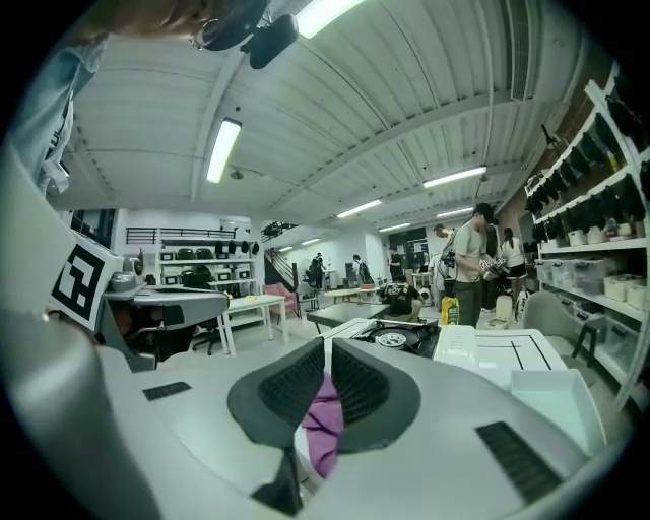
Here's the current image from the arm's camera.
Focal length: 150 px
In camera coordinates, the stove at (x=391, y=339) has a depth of 0.36 metres.
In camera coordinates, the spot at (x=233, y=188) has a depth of 2.73 metres.
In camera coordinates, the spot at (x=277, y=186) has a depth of 2.98 metres.
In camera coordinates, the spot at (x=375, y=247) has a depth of 4.83 metres.
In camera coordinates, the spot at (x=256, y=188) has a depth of 2.91 metres.
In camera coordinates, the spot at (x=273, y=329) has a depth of 2.81 metres.
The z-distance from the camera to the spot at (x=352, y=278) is 4.86 metres.
